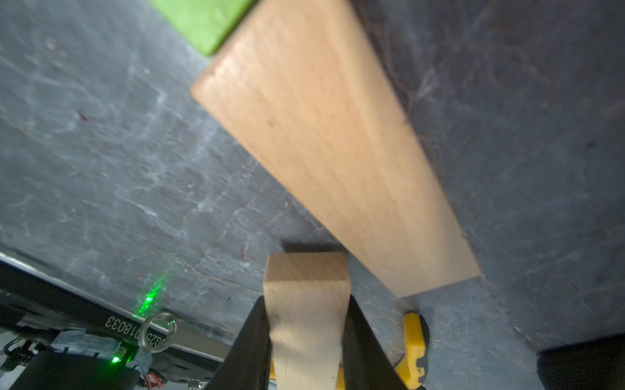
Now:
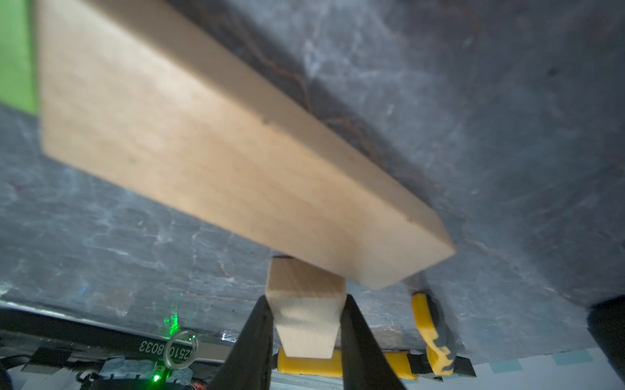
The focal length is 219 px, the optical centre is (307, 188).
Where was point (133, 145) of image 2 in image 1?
[282, 109]
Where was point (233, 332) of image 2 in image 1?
[215, 323]
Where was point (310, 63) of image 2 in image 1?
[425, 85]
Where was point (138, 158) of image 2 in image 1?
[278, 122]
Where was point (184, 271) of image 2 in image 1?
[204, 246]
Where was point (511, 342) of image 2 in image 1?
[466, 377]
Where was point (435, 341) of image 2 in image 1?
[417, 360]
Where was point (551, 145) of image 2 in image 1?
[567, 202]
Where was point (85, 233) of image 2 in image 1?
[124, 182]
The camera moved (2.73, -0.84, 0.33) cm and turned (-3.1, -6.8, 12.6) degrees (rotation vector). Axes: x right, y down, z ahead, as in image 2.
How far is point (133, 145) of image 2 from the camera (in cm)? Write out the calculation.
In image 1: (282, 109)
Lens distortion: small
With the camera's turn undone = (282, 109) rotated by (3.1, 6.8, -12.6) degrees = (290, 101)
Disparity in x = 290 - 133 = 157 px
Pixels from centre = 290 - 307 = -17 px
Depth = (focal length · move right - pixels from centre · move ahead) / disparity = (219 · 2.73 - (-17) · 0.33) / 157 = (597.87 - (-5.61)) / 157 = 603.48 / 157 = 3.8 cm
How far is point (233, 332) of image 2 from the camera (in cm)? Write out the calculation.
In image 1: (215, 323)
Lens distortion: small, but non-square pixels can throw off triangulation
Estimated depth ≈ 15.4 cm
